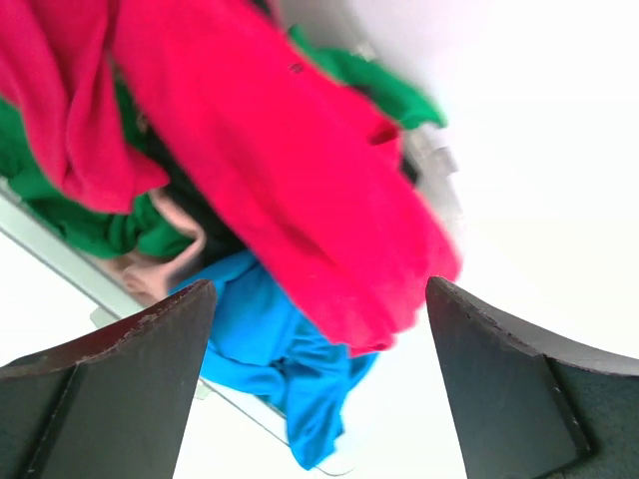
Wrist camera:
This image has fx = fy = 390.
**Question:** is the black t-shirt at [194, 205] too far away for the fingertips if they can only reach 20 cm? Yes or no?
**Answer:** No

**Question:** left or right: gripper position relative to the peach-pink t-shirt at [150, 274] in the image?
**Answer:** Right

